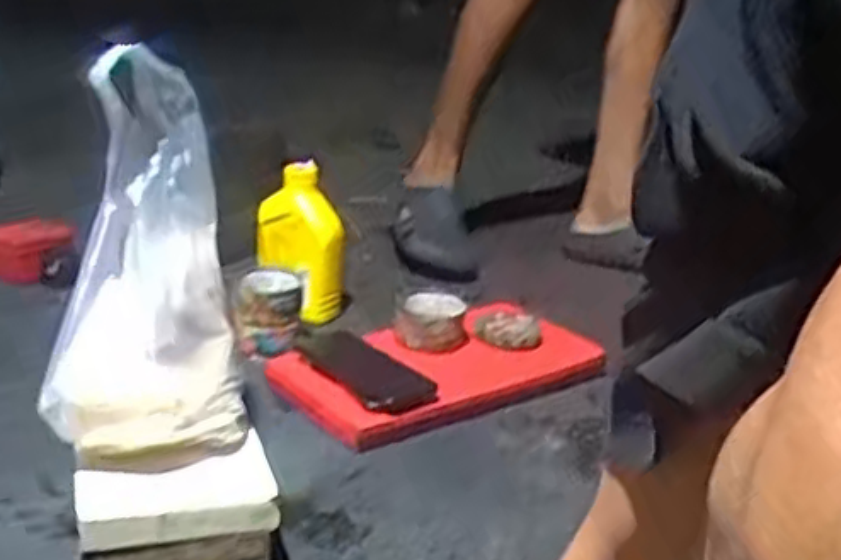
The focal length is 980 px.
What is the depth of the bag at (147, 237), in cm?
79.9
